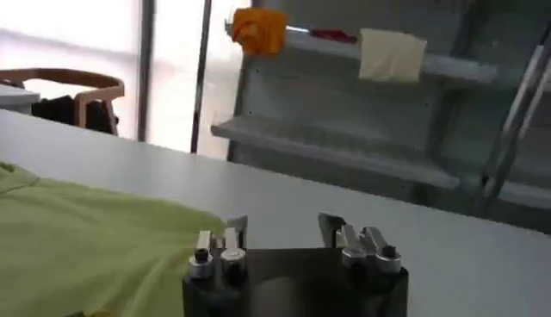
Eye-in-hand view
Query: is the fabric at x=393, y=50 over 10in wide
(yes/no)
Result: No.
